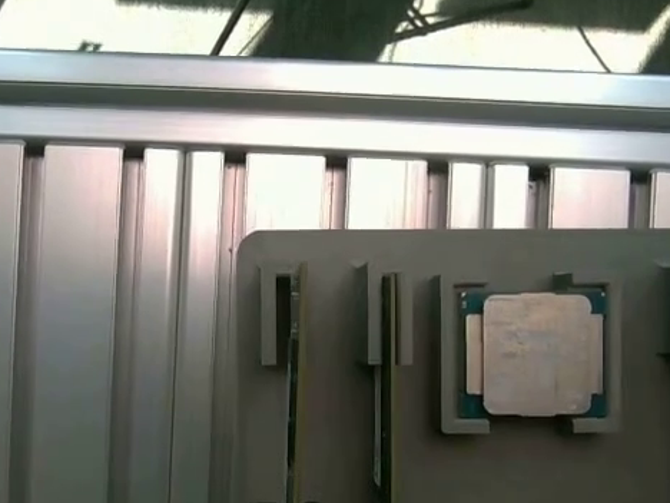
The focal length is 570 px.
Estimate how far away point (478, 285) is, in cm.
20.3
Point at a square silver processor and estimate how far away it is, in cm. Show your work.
Position in the image: (541, 337)
Edges: (541, 293), (541, 416)
Apparent size = 416 - 293 = 123 px
Actual size ≈ 4.3 cm
Depth = focal length · actual size / apparent size = 570 · 4.3 / 123 = 19.9 cm
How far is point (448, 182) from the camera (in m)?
0.219
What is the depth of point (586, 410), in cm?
19.8
